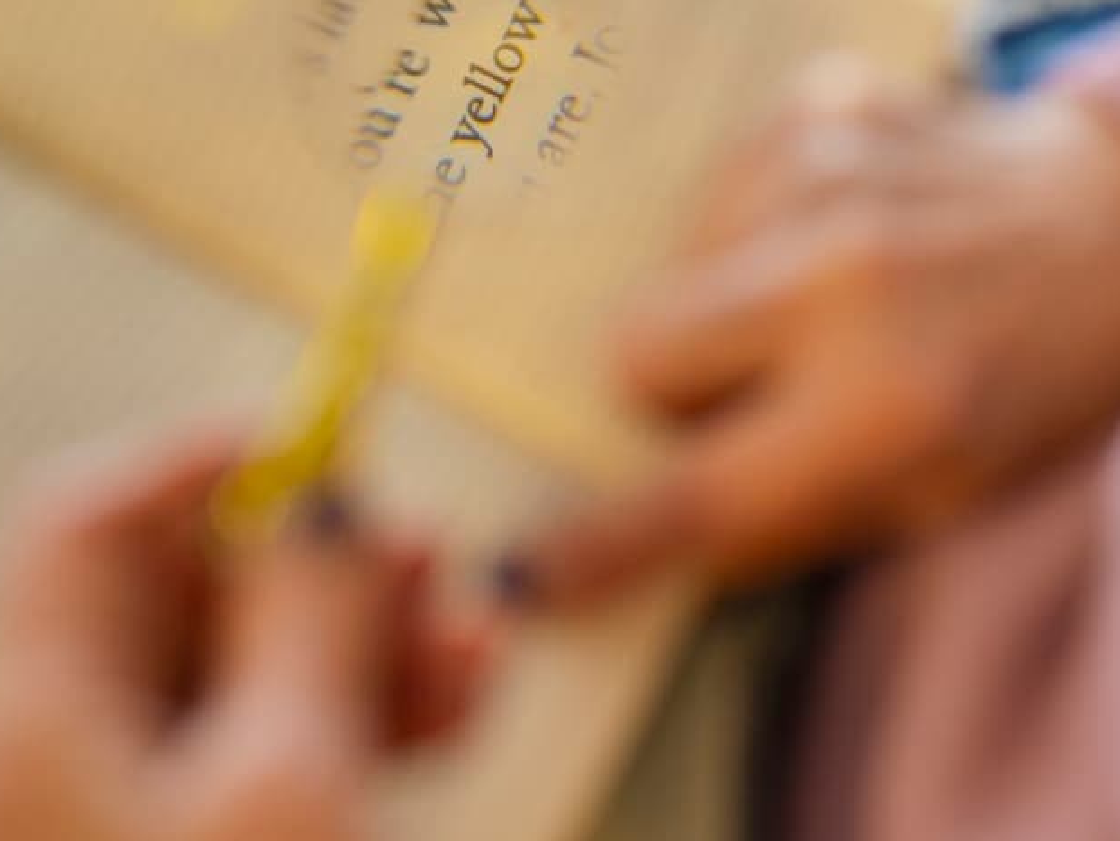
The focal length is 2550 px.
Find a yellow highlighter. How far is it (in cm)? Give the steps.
Location: (332, 373)
Edge pixels: (240, 544), (418, 202)
Size in pixels = √((418 - 240)² + (544 - 202)²) = 386 px
Actual size ≈ 7.5 cm
Depth = focal length · actual size / size in pixels = 2550 · 7.5 / 386 = 49.5 cm
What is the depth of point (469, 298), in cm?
55.8
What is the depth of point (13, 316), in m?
0.56
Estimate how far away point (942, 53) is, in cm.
55.6
